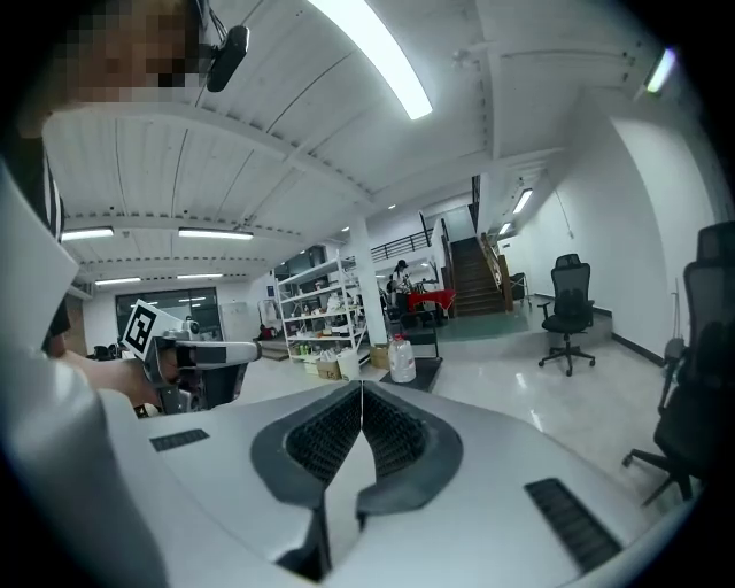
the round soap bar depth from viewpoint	Not in this picture
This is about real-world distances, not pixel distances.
range the spot at (304, 338) to the spot at (442, 198)	8.2 metres
jug in view	Yes
depth of the spot at (422, 289)	4.6 metres
